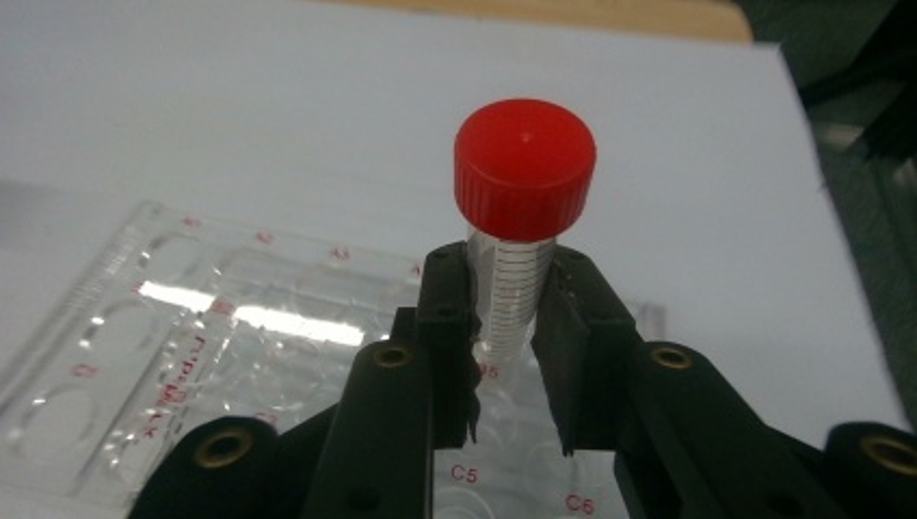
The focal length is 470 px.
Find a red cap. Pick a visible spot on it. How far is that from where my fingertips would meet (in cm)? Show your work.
Where the fingertips would meet: pixel (495, 286), depth: about 11.2 cm
Red cap: pixel (524, 141), depth: about 5.7 cm
Ahead = object depth - fingertip depth = 5.7 - 11.2 = -5.5 cm
Right of the fingertips: about -0.1 cm
Down from the fingertips: about -2.1 cm
Total distance = sqrt(ahead^2 + right^2 + down^2) = sqrt((-5.5)^2 + (-0.1)^2 + (-2.1)^2) = 5.9 cm
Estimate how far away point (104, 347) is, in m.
0.118
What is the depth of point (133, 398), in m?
0.112
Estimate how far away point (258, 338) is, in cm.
12.1
